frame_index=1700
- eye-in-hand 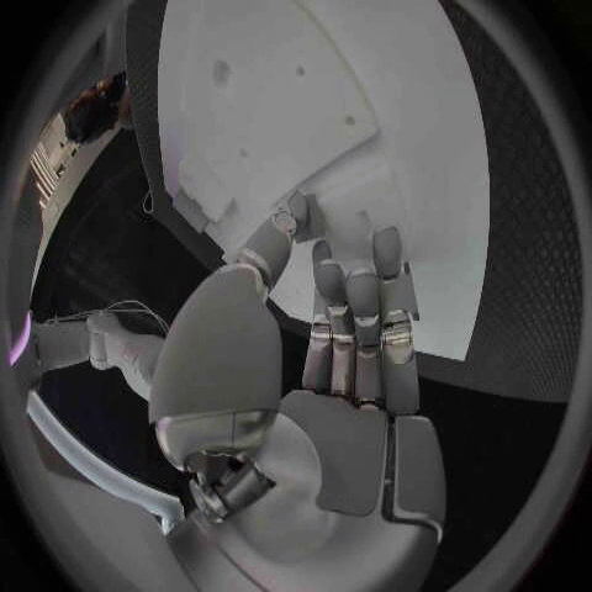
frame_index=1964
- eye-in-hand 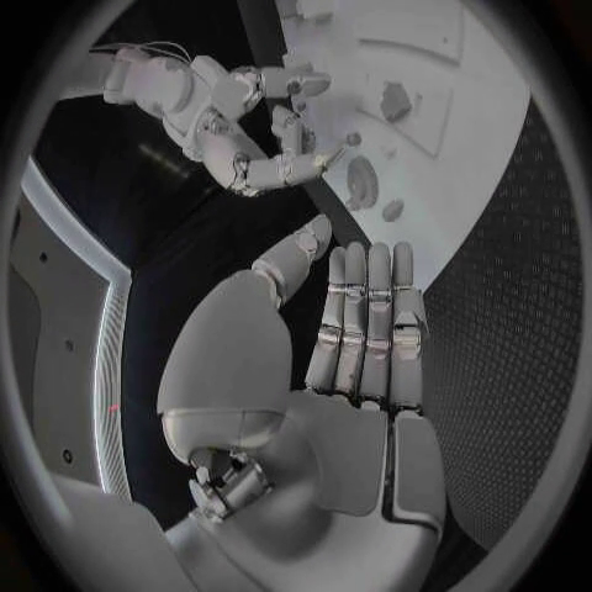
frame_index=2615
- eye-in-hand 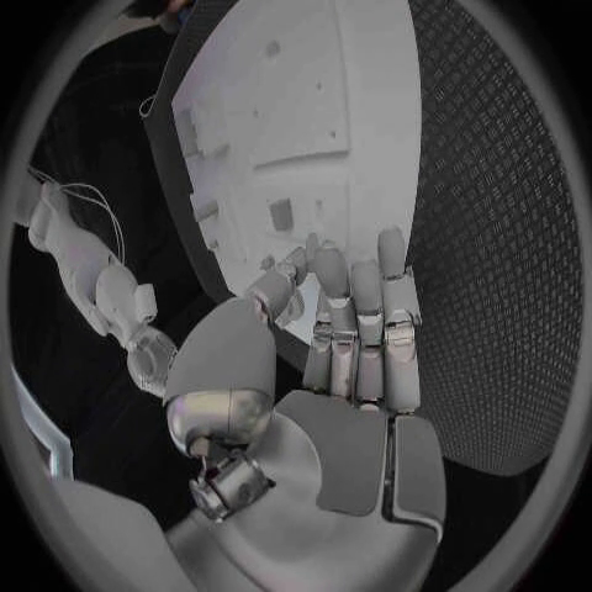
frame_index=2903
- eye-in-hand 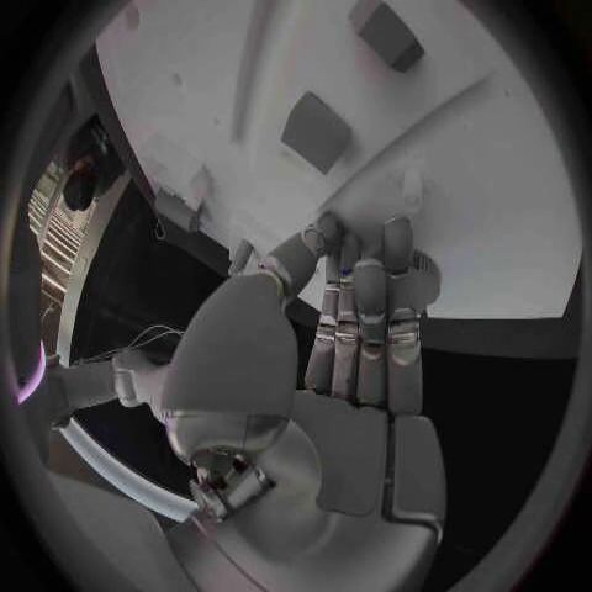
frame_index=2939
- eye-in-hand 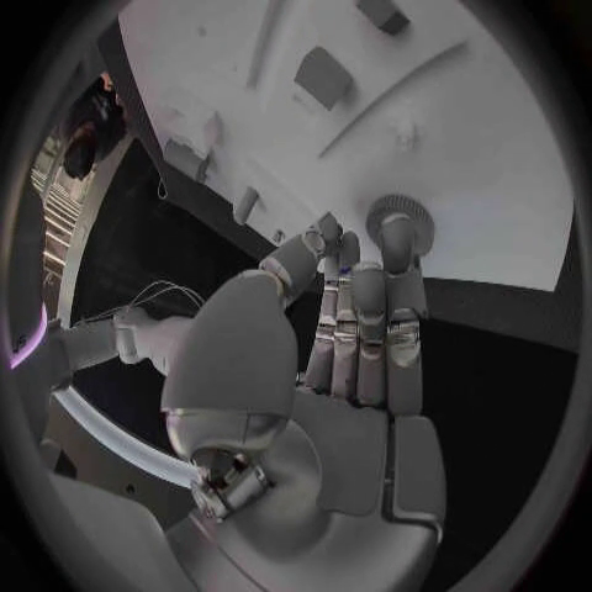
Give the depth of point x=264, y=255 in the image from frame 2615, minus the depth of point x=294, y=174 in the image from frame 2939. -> 9.2 cm
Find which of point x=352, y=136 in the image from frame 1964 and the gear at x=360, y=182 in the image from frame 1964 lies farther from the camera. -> the gear at x=360, y=182 in the image from frame 1964
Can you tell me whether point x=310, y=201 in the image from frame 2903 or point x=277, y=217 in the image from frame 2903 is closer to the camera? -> point x=310, y=201 in the image from frame 2903
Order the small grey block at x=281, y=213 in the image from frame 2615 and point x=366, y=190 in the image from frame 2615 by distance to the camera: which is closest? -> point x=366, y=190 in the image from frame 2615
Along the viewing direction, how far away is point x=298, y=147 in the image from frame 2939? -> 11.0 cm
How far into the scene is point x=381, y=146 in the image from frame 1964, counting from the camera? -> 14.6 cm
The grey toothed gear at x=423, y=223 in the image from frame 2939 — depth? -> 10.1 cm
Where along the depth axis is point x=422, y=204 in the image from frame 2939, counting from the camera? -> 9.7 cm
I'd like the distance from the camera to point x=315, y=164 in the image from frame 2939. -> 12.1 cm
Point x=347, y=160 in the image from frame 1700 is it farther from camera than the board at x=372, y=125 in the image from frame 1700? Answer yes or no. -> yes
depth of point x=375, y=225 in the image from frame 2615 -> 12.0 cm
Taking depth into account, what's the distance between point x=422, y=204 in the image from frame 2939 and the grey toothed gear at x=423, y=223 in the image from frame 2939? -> 1.2 cm
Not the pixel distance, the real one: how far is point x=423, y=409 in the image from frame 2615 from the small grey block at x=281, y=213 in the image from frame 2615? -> 28.3 cm
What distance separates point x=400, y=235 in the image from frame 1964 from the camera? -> 18.6 cm
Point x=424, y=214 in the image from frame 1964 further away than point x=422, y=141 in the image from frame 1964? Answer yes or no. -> yes
